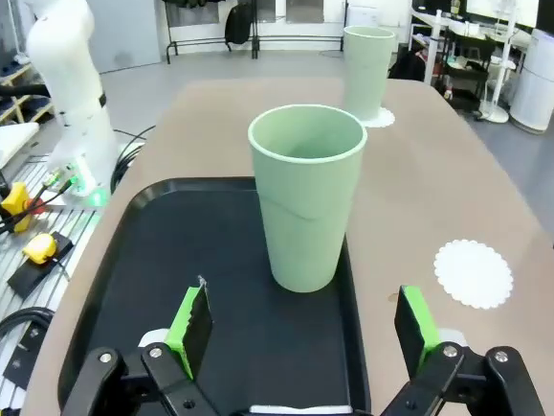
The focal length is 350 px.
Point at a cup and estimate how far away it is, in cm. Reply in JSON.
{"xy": [308, 196], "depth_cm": 23.4}
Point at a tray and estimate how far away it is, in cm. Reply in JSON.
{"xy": [151, 273], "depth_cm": 34.1}
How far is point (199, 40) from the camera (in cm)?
377.5
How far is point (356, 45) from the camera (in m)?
0.52
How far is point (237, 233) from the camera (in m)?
0.39
